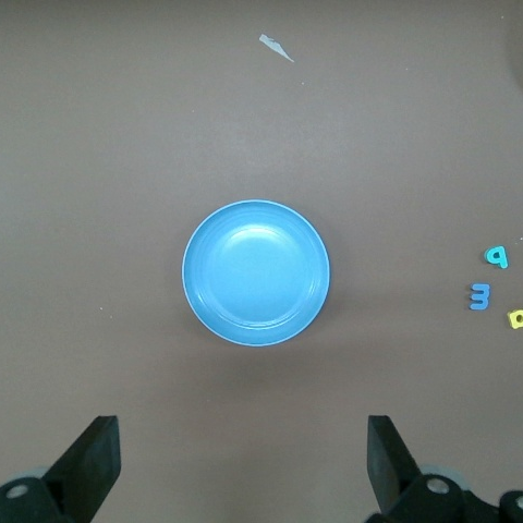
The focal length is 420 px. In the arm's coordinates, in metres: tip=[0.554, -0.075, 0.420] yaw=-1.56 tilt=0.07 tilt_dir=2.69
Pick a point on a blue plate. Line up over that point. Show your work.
Blue plate: pixel (254, 258)
Where the gripper would land: (273, 265)
Gap right in the image ≈ -0.026 m
Gap up in the image ≈ 0.010 m
Image right, in the arm's axes = (cos(yaw), sin(yaw)) = (cos(-1.56), sin(-1.56)) = (0.011, -1.000)
Image up, in the arm's axes = (-sin(yaw), cos(yaw)) = (1.000, 0.011)
Move = gap right × image right + gap up × image up = -0.026 × (0.011, -1.000) + 0.010 × (1.000, 0.011) = (0.010, 0.026) m
Goal = tip + move = (0.554, -0.075) + (0.010, 0.026) = (0.564, -0.049) m
Length of the move = √(0.010² + 0.026²) = 0.028 m
Lined up already (within 0.02 m)? 0.028 ≥ 0.02, so no
